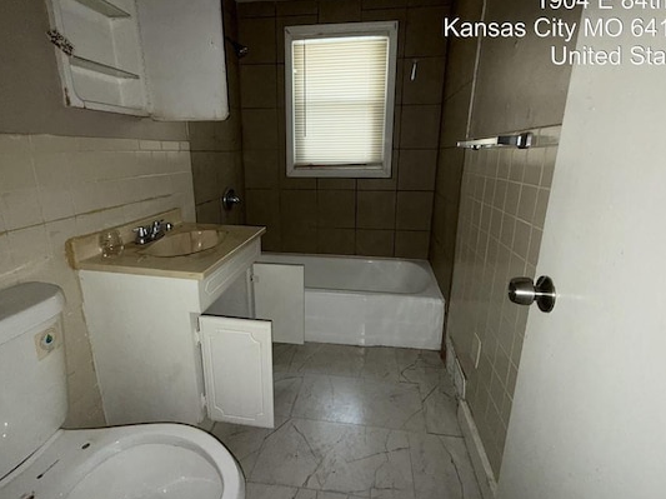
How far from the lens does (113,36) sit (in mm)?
1228

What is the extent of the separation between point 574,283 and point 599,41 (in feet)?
1.31

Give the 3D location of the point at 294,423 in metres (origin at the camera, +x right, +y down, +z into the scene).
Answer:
(-0.19, 0.83, 1.58)

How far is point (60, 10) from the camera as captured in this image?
96cm

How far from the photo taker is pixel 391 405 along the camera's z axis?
66.7 inches

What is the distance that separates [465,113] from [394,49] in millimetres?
895

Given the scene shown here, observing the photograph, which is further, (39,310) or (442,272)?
(442,272)

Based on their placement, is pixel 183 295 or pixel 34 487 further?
pixel 183 295

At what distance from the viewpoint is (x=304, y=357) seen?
2.05m

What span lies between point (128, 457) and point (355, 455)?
882 mm

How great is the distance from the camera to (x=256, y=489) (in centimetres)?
128

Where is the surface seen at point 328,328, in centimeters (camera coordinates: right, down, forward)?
(-4, 52, 217)

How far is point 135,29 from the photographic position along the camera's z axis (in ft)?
4.13

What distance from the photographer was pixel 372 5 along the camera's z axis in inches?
84.0

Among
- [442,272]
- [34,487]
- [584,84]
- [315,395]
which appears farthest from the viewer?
[442,272]

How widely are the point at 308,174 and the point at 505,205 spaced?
1.66m

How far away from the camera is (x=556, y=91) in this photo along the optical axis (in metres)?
0.86

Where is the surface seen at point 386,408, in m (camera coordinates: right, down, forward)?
(0.27, 0.80, 1.68)

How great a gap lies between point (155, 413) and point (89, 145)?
42.0 inches

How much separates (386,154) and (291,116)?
0.79 meters

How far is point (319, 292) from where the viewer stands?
213 centimetres

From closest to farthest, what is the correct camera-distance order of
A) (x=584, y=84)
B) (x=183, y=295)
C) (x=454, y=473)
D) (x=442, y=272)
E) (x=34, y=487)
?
(x=584, y=84) < (x=34, y=487) < (x=183, y=295) < (x=454, y=473) < (x=442, y=272)
